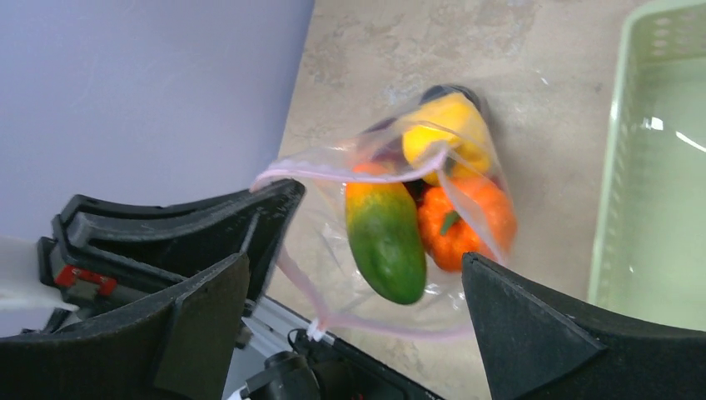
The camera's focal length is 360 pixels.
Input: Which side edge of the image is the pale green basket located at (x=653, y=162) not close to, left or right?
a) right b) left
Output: b) left
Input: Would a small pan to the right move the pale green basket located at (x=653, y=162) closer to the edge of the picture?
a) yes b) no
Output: b) no
